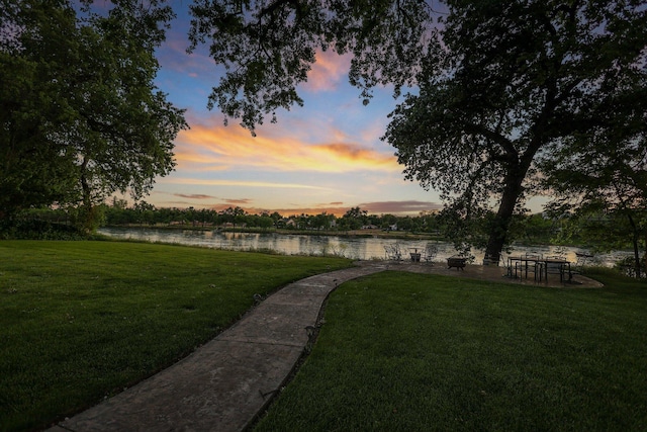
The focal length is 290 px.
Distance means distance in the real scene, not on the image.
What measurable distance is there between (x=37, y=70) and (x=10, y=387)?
530 centimetres

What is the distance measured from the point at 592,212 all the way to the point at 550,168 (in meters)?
3.00

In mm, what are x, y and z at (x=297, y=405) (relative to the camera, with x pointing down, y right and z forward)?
(1875, -256, 2834)

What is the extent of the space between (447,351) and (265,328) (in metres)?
2.94

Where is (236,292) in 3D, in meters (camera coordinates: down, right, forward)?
(1.99, -2.26, 7.39)

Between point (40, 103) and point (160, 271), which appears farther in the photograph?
point (160, 271)

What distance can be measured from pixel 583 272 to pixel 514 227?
477 cm

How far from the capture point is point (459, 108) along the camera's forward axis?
39.6 ft

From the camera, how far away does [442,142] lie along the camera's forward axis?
13180mm

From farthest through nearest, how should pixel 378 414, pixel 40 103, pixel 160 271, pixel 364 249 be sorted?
pixel 364 249 > pixel 160 271 > pixel 40 103 > pixel 378 414

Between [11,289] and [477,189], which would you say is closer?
[11,289]

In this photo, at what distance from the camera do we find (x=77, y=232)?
92.9ft

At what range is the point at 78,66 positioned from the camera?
5.57 metres

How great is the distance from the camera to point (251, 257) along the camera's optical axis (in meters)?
16.6

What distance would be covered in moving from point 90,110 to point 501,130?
1581cm

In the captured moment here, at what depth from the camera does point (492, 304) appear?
700 centimetres

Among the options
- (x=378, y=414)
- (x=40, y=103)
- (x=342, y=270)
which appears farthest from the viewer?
(x=342, y=270)

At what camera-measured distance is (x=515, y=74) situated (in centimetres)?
1172

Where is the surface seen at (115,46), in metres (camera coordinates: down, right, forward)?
(-3.54, -4.33, 5.96)

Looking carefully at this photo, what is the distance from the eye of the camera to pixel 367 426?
258 centimetres

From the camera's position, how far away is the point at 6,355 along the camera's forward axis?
358 cm

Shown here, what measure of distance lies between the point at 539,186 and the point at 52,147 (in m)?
16.4
